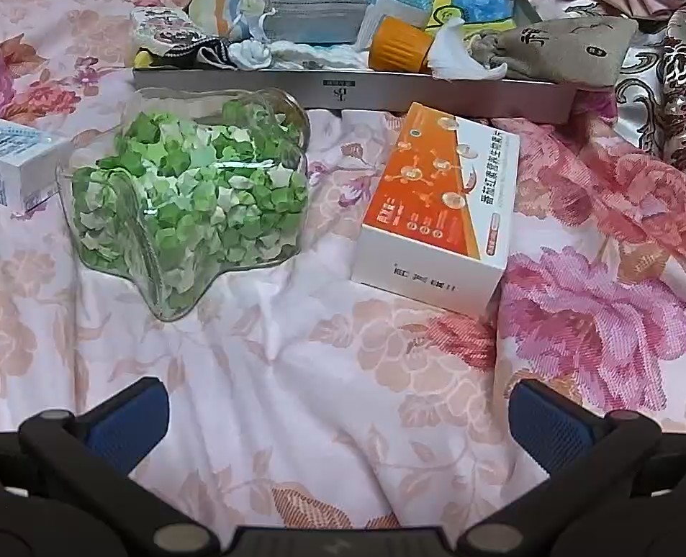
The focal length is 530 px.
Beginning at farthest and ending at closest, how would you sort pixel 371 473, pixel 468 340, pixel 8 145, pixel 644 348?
pixel 8 145
pixel 468 340
pixel 644 348
pixel 371 473

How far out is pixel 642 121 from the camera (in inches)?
14.93

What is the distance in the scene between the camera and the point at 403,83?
14.64 inches

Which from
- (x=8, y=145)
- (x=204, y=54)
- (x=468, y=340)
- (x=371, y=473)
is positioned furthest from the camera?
(x=204, y=54)

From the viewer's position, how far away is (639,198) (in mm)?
328

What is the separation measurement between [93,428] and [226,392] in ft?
0.509

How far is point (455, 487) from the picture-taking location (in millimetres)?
212

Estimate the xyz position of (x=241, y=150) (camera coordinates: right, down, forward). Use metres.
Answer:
(-0.059, -0.074, 0.303)

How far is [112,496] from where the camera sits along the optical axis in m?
0.064

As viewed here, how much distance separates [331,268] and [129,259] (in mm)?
114

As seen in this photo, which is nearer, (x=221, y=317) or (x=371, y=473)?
(x=371, y=473)

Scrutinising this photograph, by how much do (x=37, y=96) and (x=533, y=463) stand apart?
45.7cm

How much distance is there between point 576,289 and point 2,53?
49.6 centimetres

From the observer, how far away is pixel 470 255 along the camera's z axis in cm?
26.3

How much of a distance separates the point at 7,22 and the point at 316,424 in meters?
0.500

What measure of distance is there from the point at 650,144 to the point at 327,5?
285 mm

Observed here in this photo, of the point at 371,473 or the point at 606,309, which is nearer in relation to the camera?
the point at 371,473

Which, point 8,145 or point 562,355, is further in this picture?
point 8,145

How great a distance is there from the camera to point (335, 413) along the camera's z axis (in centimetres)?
23.9

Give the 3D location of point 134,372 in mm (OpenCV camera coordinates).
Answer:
(-101, 46, 244)

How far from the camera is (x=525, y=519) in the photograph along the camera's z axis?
6.1 cm

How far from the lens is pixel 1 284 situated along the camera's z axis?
249 millimetres

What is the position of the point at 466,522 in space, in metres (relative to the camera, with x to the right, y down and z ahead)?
(0.050, 0.101, 0.200)
